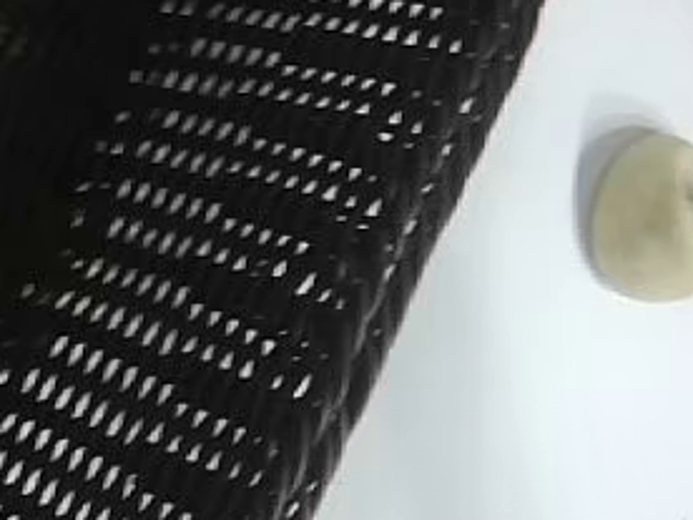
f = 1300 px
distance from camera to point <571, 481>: 0.495 m
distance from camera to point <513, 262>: 0.455 m
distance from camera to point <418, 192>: 0.294 m
